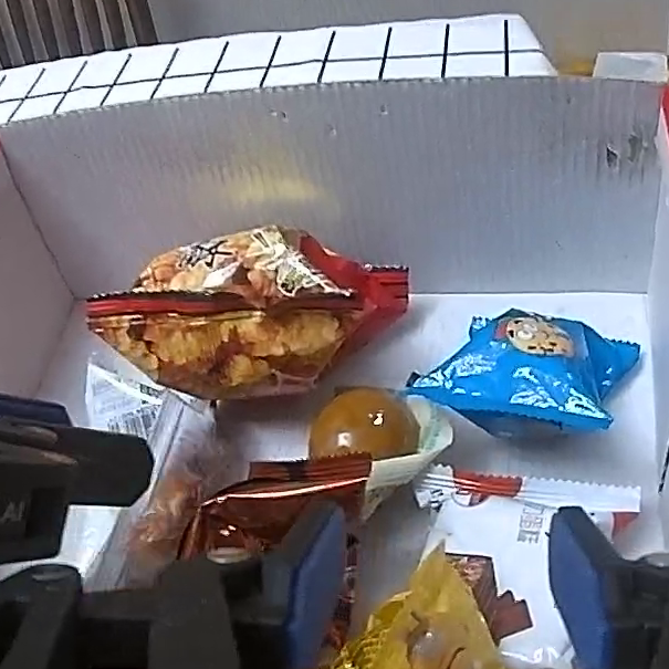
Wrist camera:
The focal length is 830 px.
farther item, the orange chip bag located at (247, 313) vs the yellow packet located at (425, 652) ... the orange chip bag
max dimension of the orange chip bag located at (247, 313) ... 12 centimeters
width of the orange chip bag located at (247, 313) ... 6 centimeters
straight-line distance the orange chip bag located at (247, 313) to the yellow packet located at (425, 652) ... 13 centimeters
